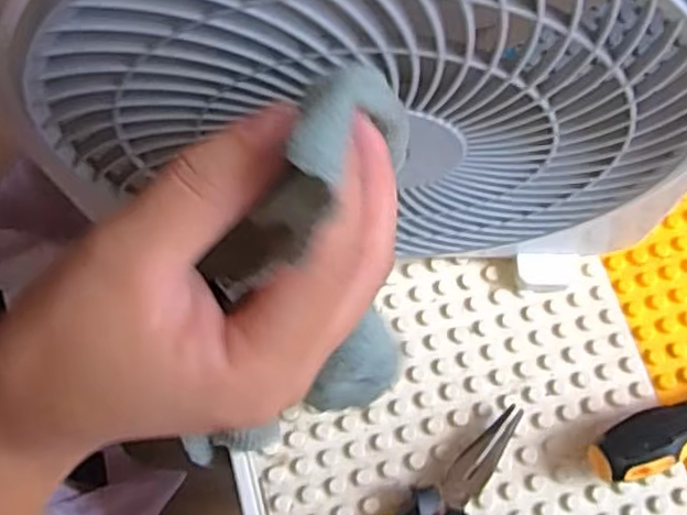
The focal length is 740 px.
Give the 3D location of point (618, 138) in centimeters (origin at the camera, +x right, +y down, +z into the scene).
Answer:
(11.3, -4.9, 29.2)

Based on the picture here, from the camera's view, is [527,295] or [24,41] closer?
[24,41]

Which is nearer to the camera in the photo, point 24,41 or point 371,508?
point 24,41

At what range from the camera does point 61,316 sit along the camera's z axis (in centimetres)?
17.9

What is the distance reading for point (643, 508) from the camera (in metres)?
0.419

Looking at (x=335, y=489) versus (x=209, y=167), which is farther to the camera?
(x=335, y=489)

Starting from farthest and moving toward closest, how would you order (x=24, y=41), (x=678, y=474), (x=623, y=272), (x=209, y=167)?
(x=623, y=272)
(x=678, y=474)
(x=24, y=41)
(x=209, y=167)

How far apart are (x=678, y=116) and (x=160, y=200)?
0.675 feet

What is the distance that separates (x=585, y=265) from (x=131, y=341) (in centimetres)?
35.6

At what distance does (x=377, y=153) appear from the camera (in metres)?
0.199

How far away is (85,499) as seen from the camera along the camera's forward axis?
60.6 cm

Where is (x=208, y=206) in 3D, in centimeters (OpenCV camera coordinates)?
(-3.1, -1.2, 17.7)

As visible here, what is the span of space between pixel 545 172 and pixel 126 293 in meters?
0.206

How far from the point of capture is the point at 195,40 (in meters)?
0.239

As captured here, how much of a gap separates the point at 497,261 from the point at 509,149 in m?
0.177

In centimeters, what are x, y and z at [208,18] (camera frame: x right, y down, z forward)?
(-4.1, -7.3, 22.8)

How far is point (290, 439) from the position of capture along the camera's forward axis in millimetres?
446

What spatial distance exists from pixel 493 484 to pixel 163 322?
305 millimetres

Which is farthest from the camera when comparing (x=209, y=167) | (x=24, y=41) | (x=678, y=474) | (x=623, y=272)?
(x=623, y=272)

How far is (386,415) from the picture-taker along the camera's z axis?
0.447 meters

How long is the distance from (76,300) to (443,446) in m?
0.304

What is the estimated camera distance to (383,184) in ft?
0.660

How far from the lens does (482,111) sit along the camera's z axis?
0.904 ft
